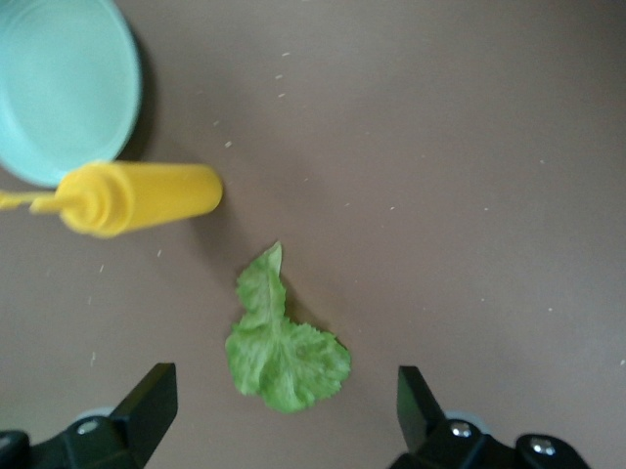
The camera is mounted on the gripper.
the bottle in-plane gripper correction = 4.1 inches to the left, then 2.9 inches up
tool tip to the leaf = 8.6 inches
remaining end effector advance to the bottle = 3.6 inches
